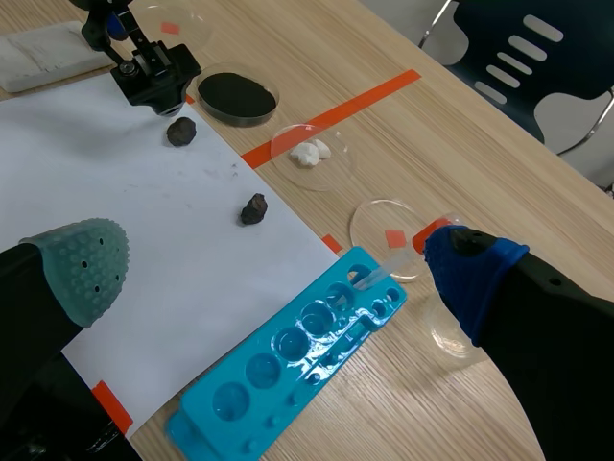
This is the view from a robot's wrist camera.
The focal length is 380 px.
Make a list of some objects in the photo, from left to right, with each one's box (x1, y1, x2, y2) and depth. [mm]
white paper sheet: [0, 75, 336, 436]; 310 mm
clear petri dish: [130, 0, 212, 53]; 449 mm
dark rock: [167, 117, 197, 147]; 347 mm
blue test tube rack: [167, 247, 407, 461]; 242 mm
clear petri dish: [197, 62, 280, 128]; 411 mm
black powder: [198, 73, 277, 126]; 408 mm
dark rock: [241, 193, 268, 225]; 325 mm
clear petri dish: [271, 124, 356, 191]; 395 mm
white stone: [290, 143, 319, 167]; 382 mm
white stone: [314, 139, 332, 159]; 398 mm
clear petri dish: [349, 198, 428, 282]; 376 mm
clear petri dish: [424, 293, 487, 363]; 332 mm
black chair: [447, 0, 614, 156]; 989 mm

